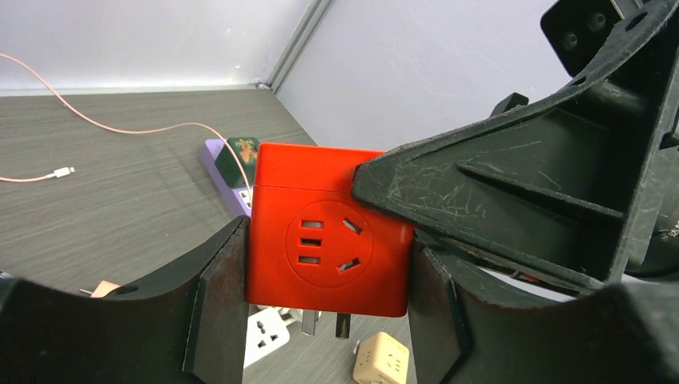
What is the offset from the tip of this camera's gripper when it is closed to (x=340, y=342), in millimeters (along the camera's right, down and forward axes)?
(5, 202, 358)

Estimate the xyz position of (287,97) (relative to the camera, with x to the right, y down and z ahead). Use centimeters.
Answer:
(-13.4, -24.5, 88.3)

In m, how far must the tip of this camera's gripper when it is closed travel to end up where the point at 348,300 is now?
0.04

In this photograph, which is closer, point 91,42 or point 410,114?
point 91,42

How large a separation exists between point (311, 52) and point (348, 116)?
177 mm

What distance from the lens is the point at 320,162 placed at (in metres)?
0.12

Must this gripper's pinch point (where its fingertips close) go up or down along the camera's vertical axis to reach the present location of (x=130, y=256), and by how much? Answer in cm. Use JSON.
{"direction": "down", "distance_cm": 5.8}

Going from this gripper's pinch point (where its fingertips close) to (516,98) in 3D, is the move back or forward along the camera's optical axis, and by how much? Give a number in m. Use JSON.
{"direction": "forward", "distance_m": 0.052}

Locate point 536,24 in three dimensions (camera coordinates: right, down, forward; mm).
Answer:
(334, -285, 579)

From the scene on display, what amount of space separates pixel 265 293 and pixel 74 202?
415mm

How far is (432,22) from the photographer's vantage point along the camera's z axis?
0.66 m

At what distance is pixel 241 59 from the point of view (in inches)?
29.19

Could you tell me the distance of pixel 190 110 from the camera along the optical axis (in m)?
0.64

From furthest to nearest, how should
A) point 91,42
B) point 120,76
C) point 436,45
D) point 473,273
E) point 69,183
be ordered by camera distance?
point 436,45
point 120,76
point 91,42
point 69,183
point 473,273

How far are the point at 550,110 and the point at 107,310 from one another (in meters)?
0.13

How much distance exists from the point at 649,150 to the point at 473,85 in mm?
608

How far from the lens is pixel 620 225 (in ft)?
0.33

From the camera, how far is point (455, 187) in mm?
114

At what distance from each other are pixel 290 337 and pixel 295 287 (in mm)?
386

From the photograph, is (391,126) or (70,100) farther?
(391,126)

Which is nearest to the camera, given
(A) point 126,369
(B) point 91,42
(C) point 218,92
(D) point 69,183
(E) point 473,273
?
(A) point 126,369

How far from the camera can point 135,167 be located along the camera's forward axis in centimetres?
49.3

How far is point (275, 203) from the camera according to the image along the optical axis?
0.400 feet

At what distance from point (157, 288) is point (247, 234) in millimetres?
54

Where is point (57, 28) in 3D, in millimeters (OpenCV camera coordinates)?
(-372, -217, 451)

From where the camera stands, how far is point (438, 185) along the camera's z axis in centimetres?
11.4

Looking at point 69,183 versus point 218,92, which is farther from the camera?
point 218,92
